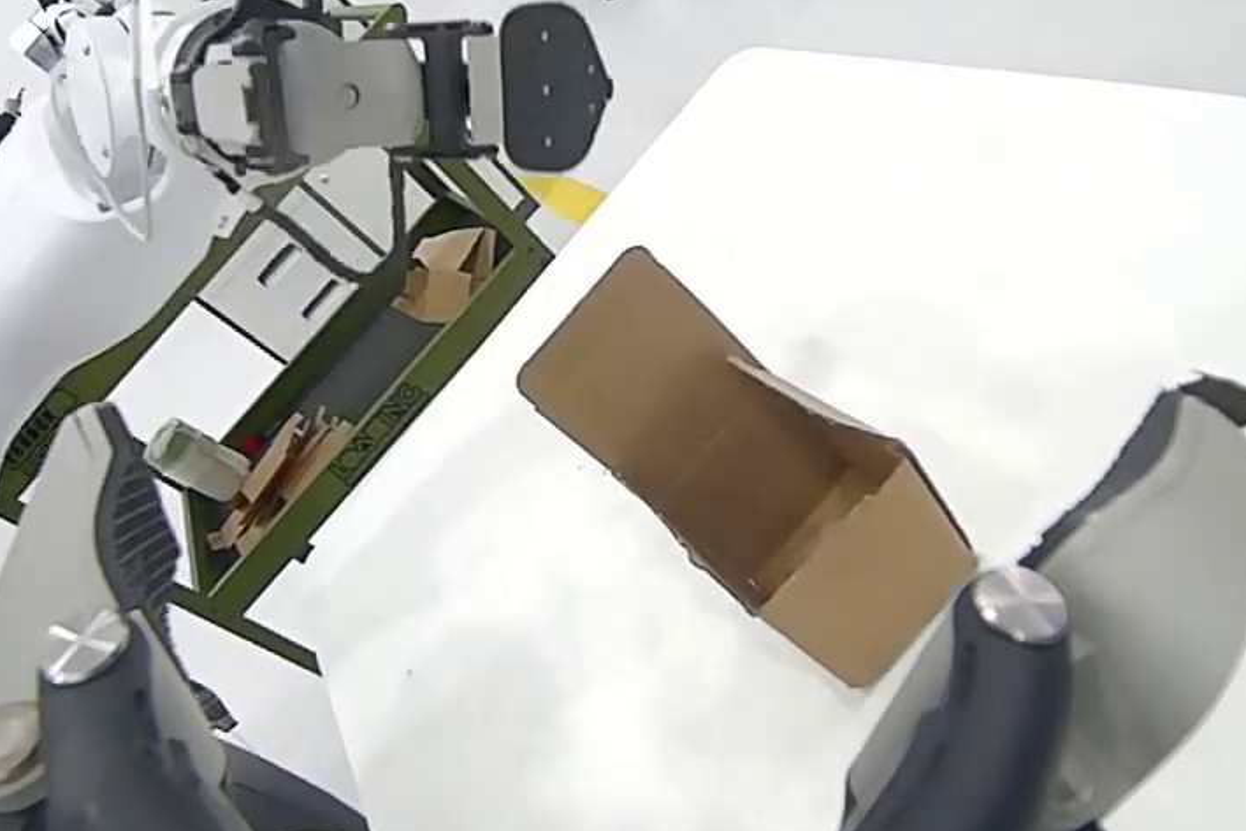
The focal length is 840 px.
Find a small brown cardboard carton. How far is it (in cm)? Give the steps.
Location: (450, 269)
Edges: (428, 325), (465, 229)
Apparent span = √((465 - 428)² + (325 - 229)²) = 103 px
Actual span ≈ 14.4 cm
Distance = focal length · actual span / apparent span = 840 · 14.4 / 103 = 117.4 cm
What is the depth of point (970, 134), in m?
0.499
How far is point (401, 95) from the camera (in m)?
0.304
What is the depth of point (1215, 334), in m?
0.343
